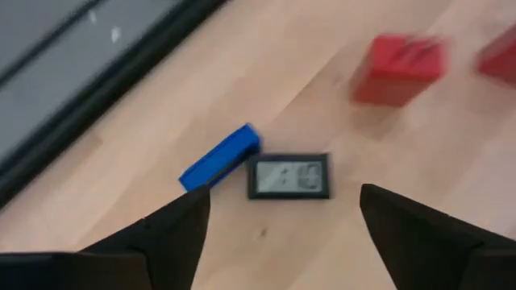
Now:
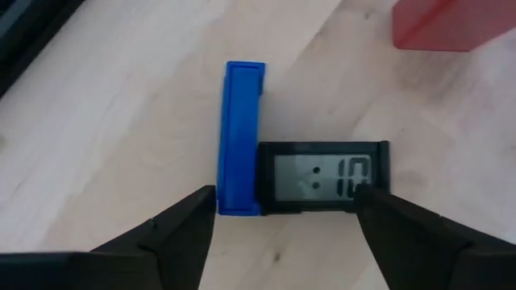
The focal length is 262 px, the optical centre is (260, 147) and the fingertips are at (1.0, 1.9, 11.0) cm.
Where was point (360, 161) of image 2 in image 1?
[314, 165]
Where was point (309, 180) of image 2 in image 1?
[279, 178]
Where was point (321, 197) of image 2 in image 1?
[288, 189]
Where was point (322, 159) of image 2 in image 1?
[288, 165]
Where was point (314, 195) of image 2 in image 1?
[283, 188]
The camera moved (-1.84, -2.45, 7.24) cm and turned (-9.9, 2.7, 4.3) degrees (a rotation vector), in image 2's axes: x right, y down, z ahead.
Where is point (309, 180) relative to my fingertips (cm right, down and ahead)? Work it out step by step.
Same point in image 1: (279, 178)
Lens distortion: small
With the camera's turn undone = (279, 178) rotated by (9.9, -2.7, -4.3) degrees = (267, 132)
Parallax in y = 132 − 180 = -48 px
Pixels from centre = 132 − 147 = -15 px
Depth = (focal length × move down − pixels from centre × move ahead) / parallax = (262 × (-2.45) − (-15) × 7.24) / (-48) = (-641.9 − (-108.6)) / (-48) = -533.3 / (-48) = 11.1 cm
Right of the camera = (x − centre x) × depth / focal length = (309 − 260) × 11.1 / 262 = 2.1 cm
Down from the camera = (y − centre y) × depth / focal length = (180 − 147) × 11.1 / 262 = 1.4 cm
From the fingertips = (right, down, depth) − fingertips = (2.1, 1.4, 11.1) − (1.0, 1.9, 11.0) = (1.1, -0.5, 0.1) cm
Between the fingers? yes
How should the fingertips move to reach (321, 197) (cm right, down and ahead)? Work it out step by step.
Same point in image 1: (288, 189)
Lens distortion: small
With the camera's turn undone = (288, 189) rotated by (9.9, -2.7, -4.3) degrees = (277, 142)
Parallax in y = 142 − 197 = -55 px
Pixels from centre = 142 − 147 = -5 px
Depth = (focal length × move down − pixels from centre × move ahead) / parallax = (262 × (-2.45) − (-5) × 7.24) / (-55) = (-641.9 − (-36.2)) / (-55) = -605.7 / (-55) = 11.0 cm
Right of the camera = (x − centre x) × depth / focal length = (321 − 260) × 11.0 / 262 = 2.6 cm
Down from the camera = (y − centre y) × depth / focal length = (197 − 147) × 11.0 / 262 = 2.1 cm
From the fingertips = (right, down, depth) − fingertips = (2.6, 2.1, 11.0) − (1.0, 1.9, 11.0) = (1.6, 0.2, 0.0) cm
Between the fingers? yes
